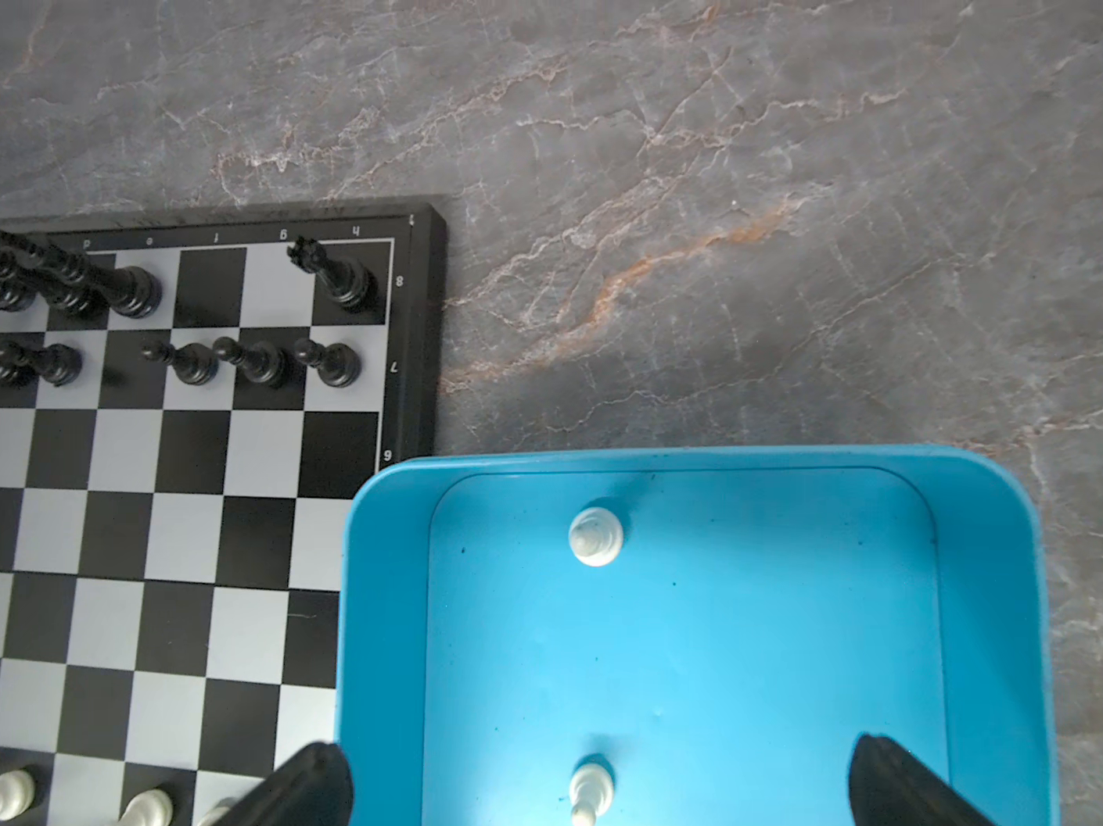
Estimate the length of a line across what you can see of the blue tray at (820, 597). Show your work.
Real size ≈ 18.1 cm
Edge pixels: (339, 691), (1049, 690)
Apparent size = √((1049 − 339)² + (691 − 690)²) = 710 px
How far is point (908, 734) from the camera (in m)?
0.175
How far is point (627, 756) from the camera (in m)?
0.188
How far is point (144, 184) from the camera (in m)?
0.246
